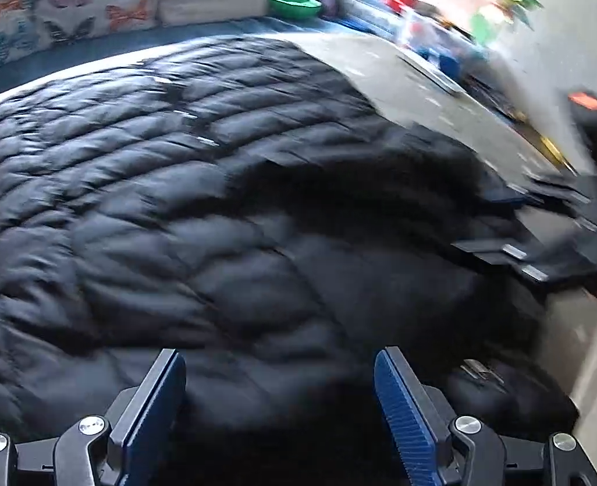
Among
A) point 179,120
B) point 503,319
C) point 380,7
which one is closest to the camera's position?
point 503,319

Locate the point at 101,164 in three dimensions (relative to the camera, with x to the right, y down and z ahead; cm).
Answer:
(-16.3, -6.7, 26.0)

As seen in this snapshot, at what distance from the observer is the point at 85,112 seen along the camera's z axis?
304mm

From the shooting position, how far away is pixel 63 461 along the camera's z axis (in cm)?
5.1

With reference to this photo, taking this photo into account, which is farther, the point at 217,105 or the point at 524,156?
the point at 524,156

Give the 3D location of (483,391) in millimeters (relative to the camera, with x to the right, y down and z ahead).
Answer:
(103, 81, 166)

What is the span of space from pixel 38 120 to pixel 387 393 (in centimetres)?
39.5

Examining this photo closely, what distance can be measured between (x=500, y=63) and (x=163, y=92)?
7.143 feet

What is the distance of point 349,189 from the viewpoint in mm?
245

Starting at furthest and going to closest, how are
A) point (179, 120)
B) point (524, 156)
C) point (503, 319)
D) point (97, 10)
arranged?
point (97, 10), point (524, 156), point (179, 120), point (503, 319)

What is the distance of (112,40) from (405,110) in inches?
63.73

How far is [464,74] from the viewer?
1.748 meters

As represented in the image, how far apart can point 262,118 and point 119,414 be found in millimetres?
322

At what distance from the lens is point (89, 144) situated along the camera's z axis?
27.3 cm

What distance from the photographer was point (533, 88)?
5.340ft

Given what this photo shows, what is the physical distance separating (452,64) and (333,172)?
184.1 cm

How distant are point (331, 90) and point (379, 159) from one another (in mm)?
214

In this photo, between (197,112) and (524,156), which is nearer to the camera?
(197,112)

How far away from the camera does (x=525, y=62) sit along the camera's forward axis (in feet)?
5.221

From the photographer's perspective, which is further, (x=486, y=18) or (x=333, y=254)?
(x=486, y=18)

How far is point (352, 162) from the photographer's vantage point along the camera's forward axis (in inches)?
9.77

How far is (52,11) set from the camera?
1.122 metres

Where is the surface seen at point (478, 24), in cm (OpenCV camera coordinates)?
(109.2, -131.0, 164.2)
